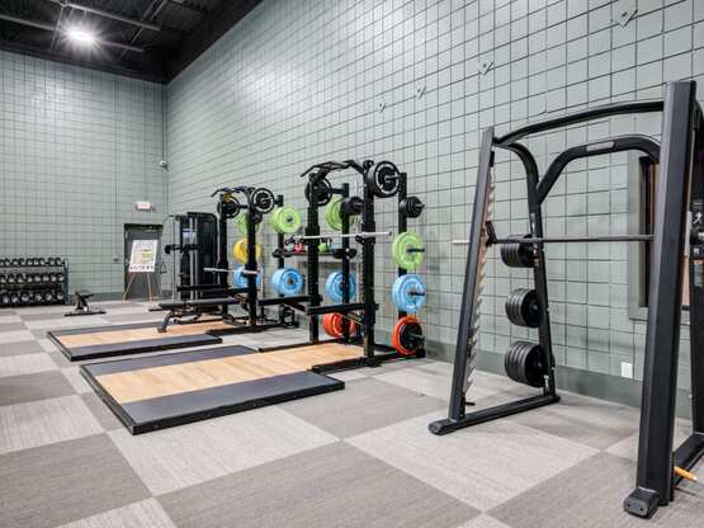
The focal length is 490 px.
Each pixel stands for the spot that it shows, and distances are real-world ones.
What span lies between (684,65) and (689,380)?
1895 millimetres

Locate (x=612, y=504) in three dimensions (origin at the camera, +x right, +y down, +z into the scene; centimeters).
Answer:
(103, 95, 190)

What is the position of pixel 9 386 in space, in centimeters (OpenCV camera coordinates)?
(-253, 91, 375)

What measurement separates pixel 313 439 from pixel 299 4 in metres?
5.97

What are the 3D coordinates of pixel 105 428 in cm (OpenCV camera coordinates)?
(-139, 93, 284)

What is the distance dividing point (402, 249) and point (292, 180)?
9.73ft

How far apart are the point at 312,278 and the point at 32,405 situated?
2576 millimetres

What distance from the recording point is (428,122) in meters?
4.65

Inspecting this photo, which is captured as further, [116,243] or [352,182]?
[116,243]

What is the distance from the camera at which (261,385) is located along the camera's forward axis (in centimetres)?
357

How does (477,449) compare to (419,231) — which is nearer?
(477,449)

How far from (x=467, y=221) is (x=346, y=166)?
4.11 ft

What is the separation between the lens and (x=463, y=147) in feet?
14.1

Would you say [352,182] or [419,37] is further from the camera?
[352,182]

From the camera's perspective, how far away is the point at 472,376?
3897 millimetres

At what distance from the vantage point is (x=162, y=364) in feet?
14.2

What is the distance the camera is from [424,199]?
4.70 m

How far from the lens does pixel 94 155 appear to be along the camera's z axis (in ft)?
33.7

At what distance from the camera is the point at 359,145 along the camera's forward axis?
553 centimetres

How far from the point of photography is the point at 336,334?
207 inches

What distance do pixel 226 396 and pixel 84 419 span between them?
2.68 feet

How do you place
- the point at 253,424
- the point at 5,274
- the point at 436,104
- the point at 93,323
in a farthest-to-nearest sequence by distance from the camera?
the point at 5,274
the point at 93,323
the point at 436,104
the point at 253,424

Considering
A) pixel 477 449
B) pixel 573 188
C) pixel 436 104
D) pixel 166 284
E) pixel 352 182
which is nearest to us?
pixel 477 449
